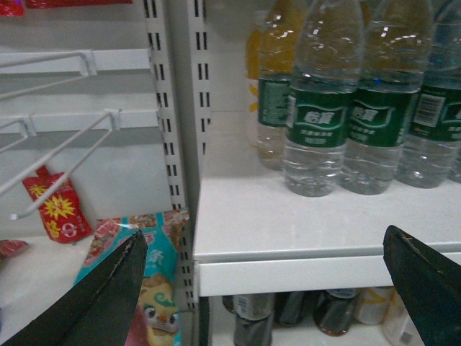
[INFO] the teal noodle packet at pixel [154, 327] forward separation from the jaw tips along the gripper's axis: 6.6in
[INFO] in-plane offset from the gripper's centerline to the teal noodle packet at pixel [154, 327]: 5.0in left, 12.4in down
